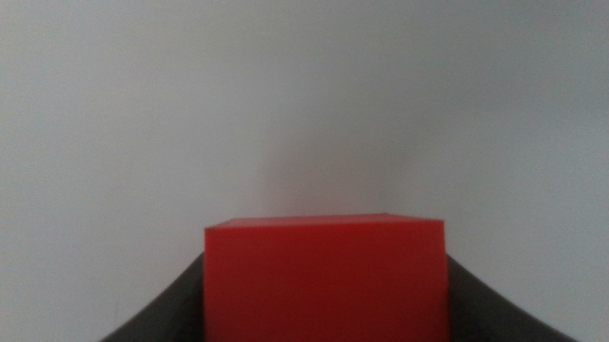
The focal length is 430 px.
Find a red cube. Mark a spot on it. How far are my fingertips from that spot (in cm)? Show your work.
Where the fingertips would meet: at (322, 276), depth: about 11.9 cm
Red cube: at (322, 278), depth: about 9.0 cm
Ahead = object depth - fingertip depth = 9.0 - 11.9 = -2.9 cm
Right of the fingertips: about -0.1 cm
Down from the fingertips: about -0.6 cm
Straight-line distance = sqrt(ahead^2 + right^2 + down^2) = sqrt((-2.9)^2 + (-0.1)^2 + (-0.6)^2) = 3.0 cm
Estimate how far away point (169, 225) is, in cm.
16.1
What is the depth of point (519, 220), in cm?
17.4
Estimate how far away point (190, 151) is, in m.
0.160
